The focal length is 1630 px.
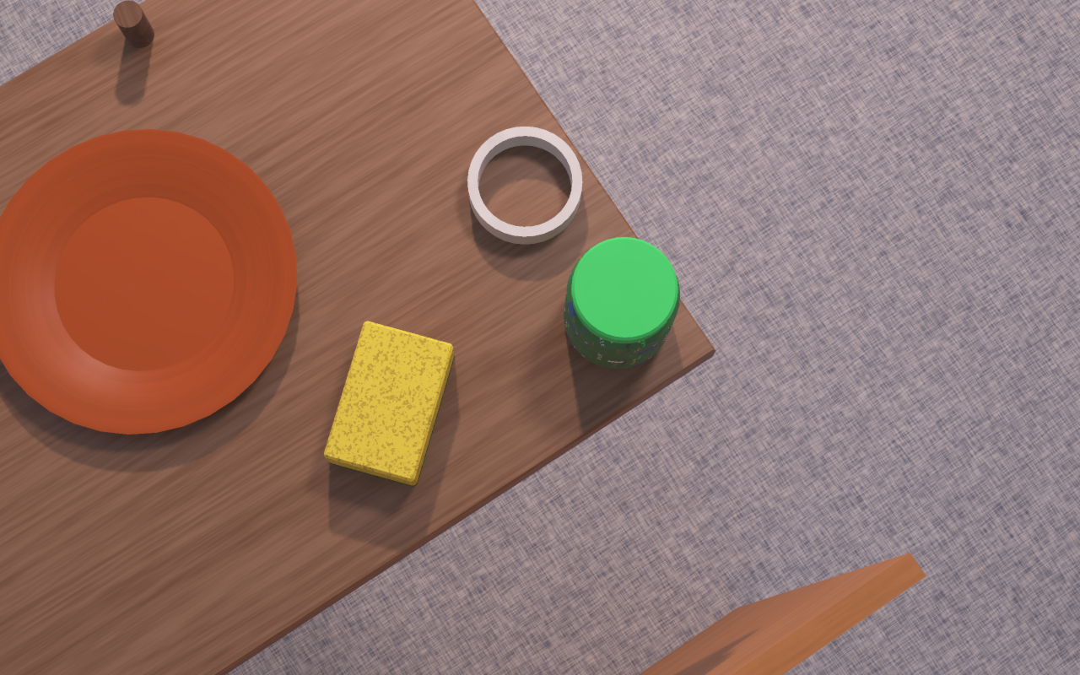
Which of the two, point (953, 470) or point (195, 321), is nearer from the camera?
point (195, 321)

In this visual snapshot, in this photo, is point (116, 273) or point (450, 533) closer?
point (116, 273)

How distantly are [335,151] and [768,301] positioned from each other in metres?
0.970

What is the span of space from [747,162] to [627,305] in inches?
41.51

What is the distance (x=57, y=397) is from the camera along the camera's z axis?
127.3 cm

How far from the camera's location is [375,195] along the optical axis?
4.354 feet

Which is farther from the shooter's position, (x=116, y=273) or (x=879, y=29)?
(x=879, y=29)

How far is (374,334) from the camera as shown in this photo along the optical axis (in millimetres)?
1265

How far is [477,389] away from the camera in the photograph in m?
1.295

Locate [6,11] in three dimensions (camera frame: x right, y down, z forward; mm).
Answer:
(-735, -449, 2245)

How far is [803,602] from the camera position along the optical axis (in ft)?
4.532

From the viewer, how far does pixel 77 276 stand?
1306mm

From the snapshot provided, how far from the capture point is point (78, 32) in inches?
88.20

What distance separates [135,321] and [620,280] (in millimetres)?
394

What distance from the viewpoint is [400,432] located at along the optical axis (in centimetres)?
124.9

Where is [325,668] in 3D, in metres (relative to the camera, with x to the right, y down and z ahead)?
(-0.273, 0.421, 2.070)

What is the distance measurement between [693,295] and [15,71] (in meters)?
0.974
